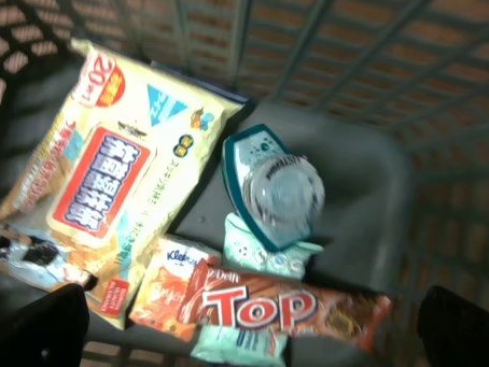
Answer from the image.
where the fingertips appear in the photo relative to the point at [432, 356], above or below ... above
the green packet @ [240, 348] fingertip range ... 21 cm
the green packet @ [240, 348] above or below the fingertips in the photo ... below
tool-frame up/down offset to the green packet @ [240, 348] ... down by 17 cm
